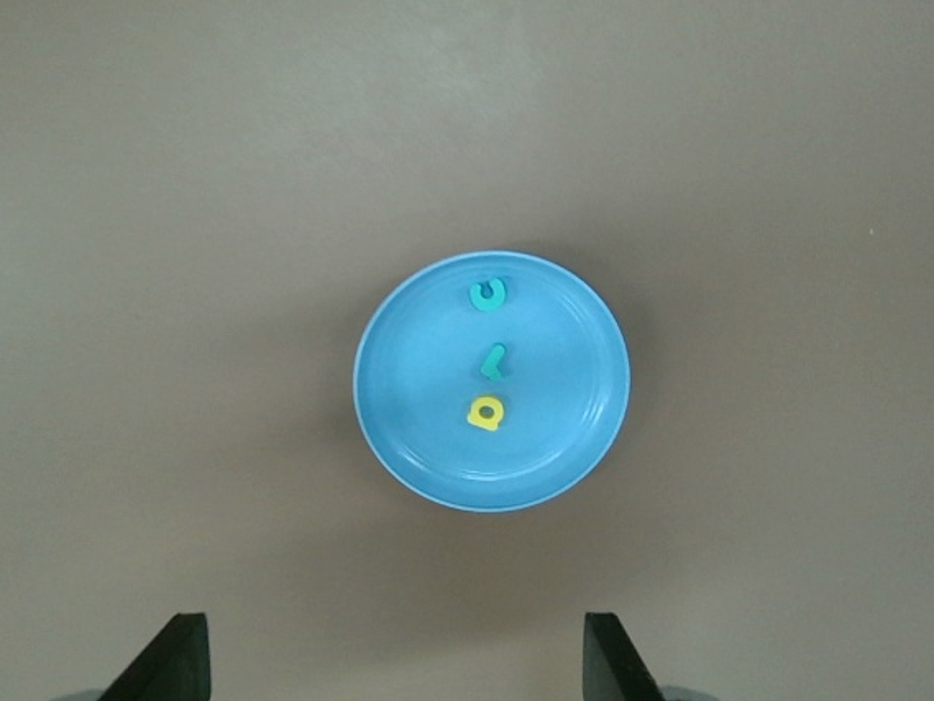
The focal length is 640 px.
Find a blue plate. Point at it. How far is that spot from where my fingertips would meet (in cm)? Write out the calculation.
Where the fingertips would meet: pixel (398, 627), depth ≈ 16.4 cm
Blue plate: pixel (493, 366), depth ≈ 46.5 cm
Ahead = object depth − fingertip depth = 46.5 − 16.4 = 30.1 cm
Right of the fingertips ≈ 5.0 cm
Down from the fingertips ≈ -7.6 cm
Straight-line distance = √(ahead² + right² + down²) = √(30.1² + 5.0² + (-7.6)²) = 31.4 cm
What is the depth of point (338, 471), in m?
0.51
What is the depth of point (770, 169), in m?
0.43
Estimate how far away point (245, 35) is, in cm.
40.7
